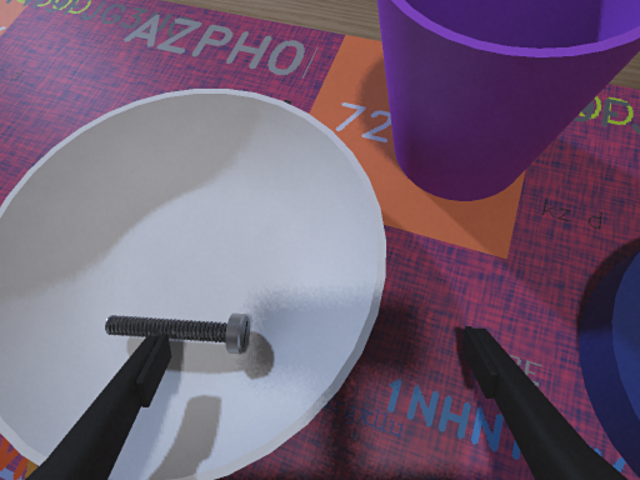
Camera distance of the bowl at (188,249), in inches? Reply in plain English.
The depth of the bowl at (188,249) is 7.6 in.

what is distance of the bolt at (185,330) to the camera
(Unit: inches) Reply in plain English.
The estimated depth of the bolt at (185,330) from the camera is 6.5 in.

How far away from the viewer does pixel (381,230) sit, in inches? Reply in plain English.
The estimated depth of pixel (381,230) from the camera is 6.3 in.

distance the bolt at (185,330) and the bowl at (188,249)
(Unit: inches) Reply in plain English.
The actual distance between the bolt at (185,330) and the bowl at (188,249) is close to 1.6 in.

